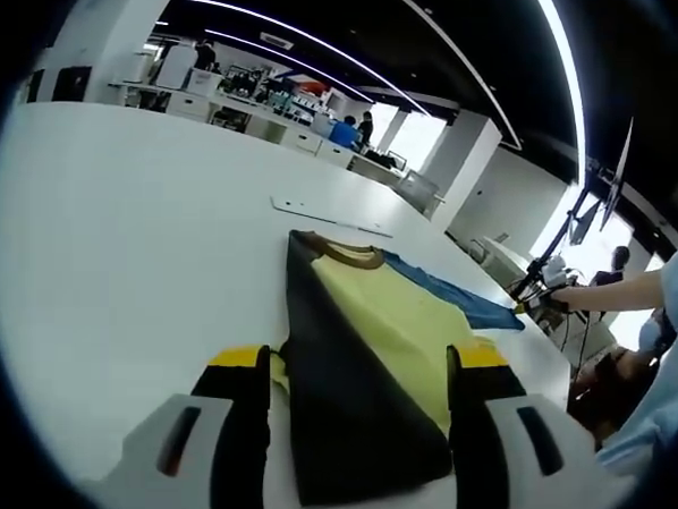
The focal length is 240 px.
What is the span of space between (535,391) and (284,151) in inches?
38.86

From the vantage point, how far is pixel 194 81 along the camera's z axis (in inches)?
51.93

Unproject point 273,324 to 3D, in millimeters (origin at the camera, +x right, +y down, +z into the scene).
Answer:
(-57, 61, 196)

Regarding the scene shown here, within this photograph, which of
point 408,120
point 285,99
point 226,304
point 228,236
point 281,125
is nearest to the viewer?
point 226,304

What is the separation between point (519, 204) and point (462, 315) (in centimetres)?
503.9

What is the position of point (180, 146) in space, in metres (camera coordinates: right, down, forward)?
(-0.366, -0.238, 0.416)

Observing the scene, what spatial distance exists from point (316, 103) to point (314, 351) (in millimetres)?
6373

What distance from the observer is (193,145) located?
0.454 metres

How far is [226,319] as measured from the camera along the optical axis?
0.175 meters

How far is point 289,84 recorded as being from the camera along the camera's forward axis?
14.520ft

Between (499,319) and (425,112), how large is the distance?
6.242 m

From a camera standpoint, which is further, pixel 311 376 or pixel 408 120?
pixel 408 120

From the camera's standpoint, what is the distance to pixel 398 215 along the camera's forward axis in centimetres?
76.1

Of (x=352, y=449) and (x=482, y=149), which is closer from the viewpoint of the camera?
(x=352, y=449)

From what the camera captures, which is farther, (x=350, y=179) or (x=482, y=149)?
(x=482, y=149)

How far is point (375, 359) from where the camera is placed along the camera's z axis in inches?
7.34

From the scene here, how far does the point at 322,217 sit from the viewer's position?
1.453ft

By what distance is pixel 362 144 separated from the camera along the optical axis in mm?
2505

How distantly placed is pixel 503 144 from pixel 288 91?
5.097 m

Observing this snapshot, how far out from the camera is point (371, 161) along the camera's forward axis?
8.450 ft

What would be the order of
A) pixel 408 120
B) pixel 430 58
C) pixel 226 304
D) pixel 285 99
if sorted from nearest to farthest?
pixel 226 304 → pixel 430 58 → pixel 285 99 → pixel 408 120

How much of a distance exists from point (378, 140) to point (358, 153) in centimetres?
407.1

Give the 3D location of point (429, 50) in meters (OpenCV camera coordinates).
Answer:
(1.299, -3.092, 2.431)
